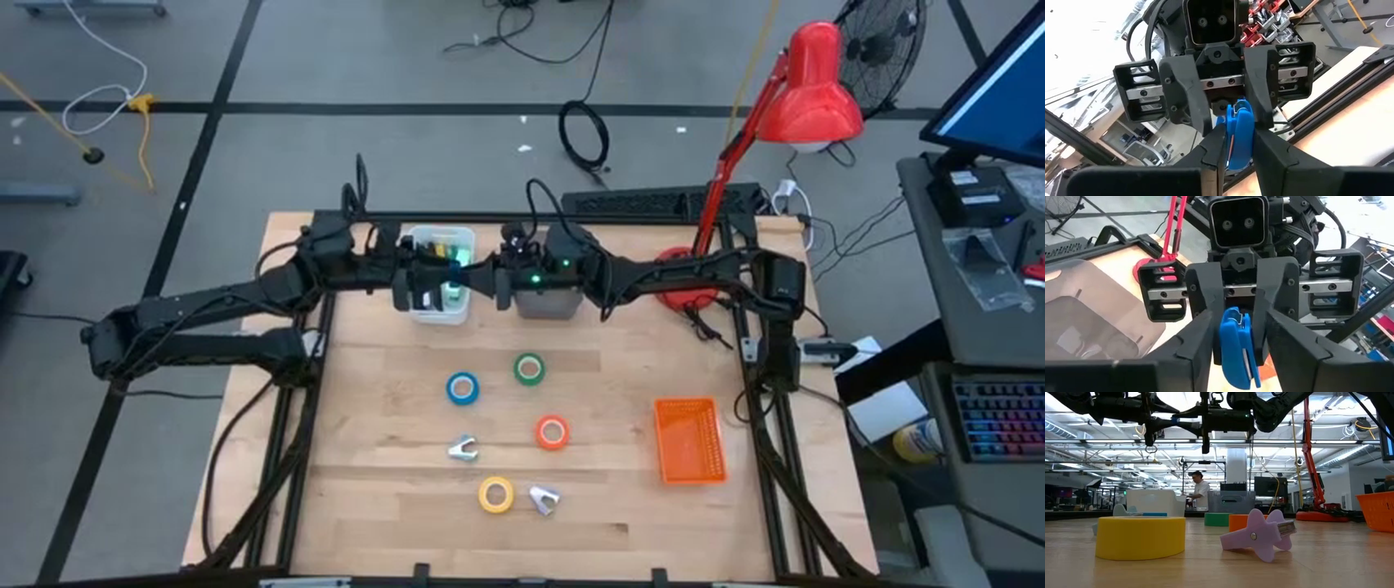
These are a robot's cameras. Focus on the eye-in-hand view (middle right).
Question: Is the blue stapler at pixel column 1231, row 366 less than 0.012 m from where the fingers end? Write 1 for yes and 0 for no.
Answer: 0

